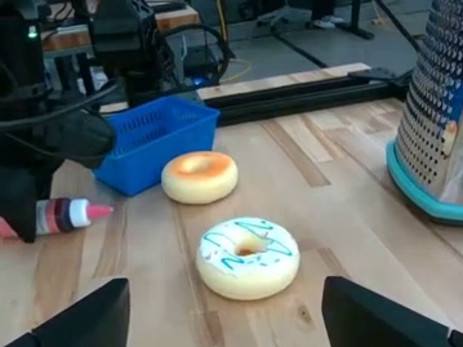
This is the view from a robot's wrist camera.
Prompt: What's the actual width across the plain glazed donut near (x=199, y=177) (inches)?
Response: 3.2 inches.

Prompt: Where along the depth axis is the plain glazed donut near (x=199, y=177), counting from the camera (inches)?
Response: 17.1 inches.

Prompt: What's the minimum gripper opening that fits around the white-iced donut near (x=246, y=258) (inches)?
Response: 3.1 inches.

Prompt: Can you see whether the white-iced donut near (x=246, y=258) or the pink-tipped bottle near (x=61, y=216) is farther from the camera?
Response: The pink-tipped bottle.

